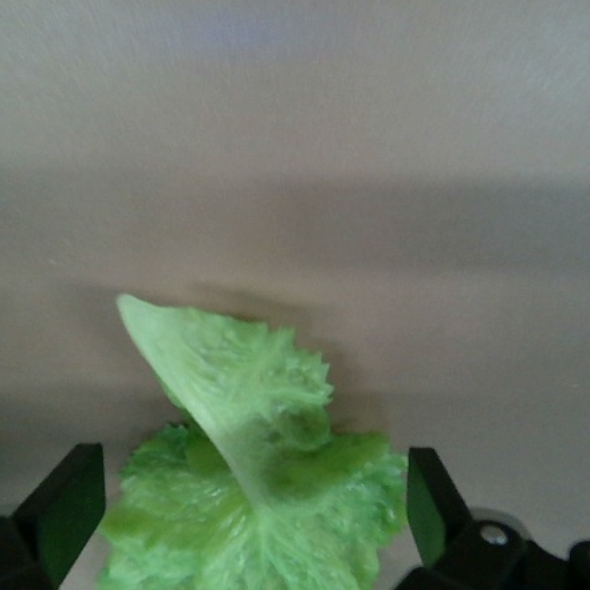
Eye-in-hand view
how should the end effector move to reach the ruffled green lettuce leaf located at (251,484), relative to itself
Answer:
3 millimeters left; 9 millimeters down; 0 millimeters back
